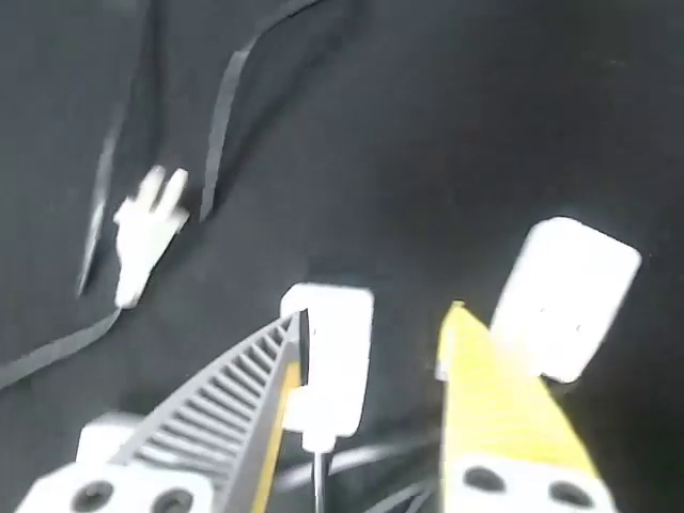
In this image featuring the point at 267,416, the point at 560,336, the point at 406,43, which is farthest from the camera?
the point at 406,43

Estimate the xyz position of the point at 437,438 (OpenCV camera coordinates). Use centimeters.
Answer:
(3.9, 6.8, 17.6)

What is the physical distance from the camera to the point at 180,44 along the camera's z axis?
0.19 meters

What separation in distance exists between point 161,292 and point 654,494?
194mm

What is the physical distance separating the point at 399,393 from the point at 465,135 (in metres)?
0.10

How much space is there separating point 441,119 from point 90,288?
15.1 cm

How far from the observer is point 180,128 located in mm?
192

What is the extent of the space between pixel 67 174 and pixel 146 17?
0.07m

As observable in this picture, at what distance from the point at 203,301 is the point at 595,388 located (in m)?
0.15

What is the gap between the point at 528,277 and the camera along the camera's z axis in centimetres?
16.5

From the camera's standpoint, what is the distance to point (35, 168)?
0.20m

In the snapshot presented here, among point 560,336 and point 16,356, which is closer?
point 560,336

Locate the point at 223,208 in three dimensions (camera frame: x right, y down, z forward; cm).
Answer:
(-4.1, -1.6, 18.8)

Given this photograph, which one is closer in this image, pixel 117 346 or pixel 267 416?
pixel 267 416

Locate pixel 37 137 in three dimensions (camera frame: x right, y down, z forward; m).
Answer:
(-0.118, -0.046, 0.198)

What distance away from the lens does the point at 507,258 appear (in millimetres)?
177

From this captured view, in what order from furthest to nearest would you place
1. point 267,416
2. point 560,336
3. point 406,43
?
point 406,43, point 560,336, point 267,416

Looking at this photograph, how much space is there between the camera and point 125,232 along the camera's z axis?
184mm

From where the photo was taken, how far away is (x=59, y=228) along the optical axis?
195 millimetres

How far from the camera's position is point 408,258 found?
7.11 inches

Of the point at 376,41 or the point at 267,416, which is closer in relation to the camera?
the point at 267,416

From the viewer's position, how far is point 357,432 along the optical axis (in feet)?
0.59
